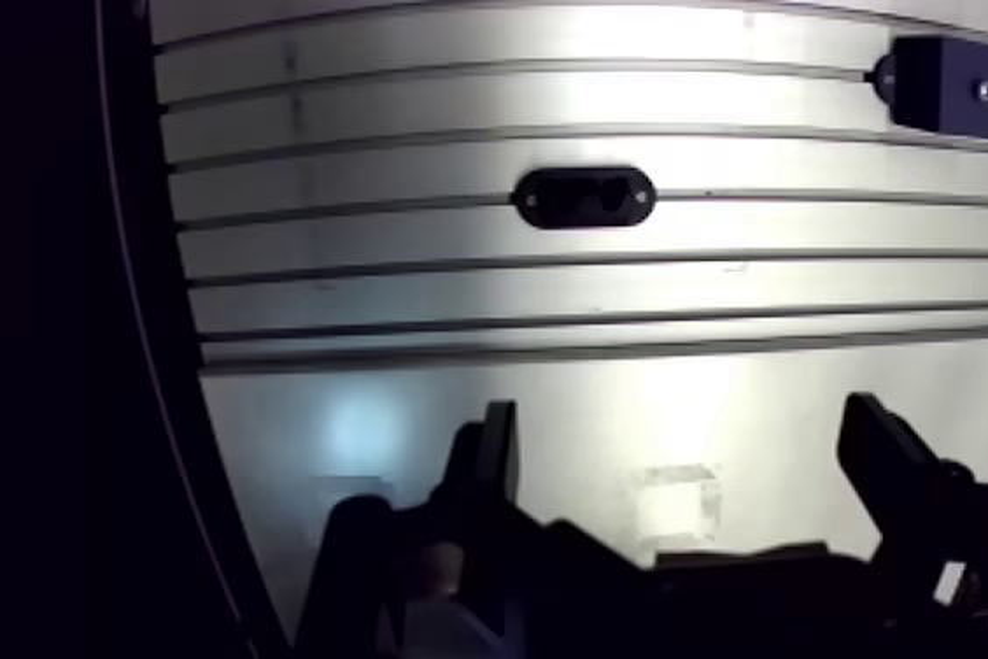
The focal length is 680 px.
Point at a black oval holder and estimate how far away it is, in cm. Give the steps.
Pixel: (587, 198)
Edge pixels: (510, 199), (655, 195)
Apparent size = √((655 − 510)² + (199 − 195)²) = 145 px
Physical size ≈ 10.8 cm
Depth = focal length × physical size ÷ apparent size = 680 × 10.8 ÷ 145 = 50.6 cm
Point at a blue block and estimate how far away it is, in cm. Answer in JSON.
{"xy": [955, 83], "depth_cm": 40.7}
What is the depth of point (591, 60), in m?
0.47
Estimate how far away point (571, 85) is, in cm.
46.8
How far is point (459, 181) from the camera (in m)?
0.49
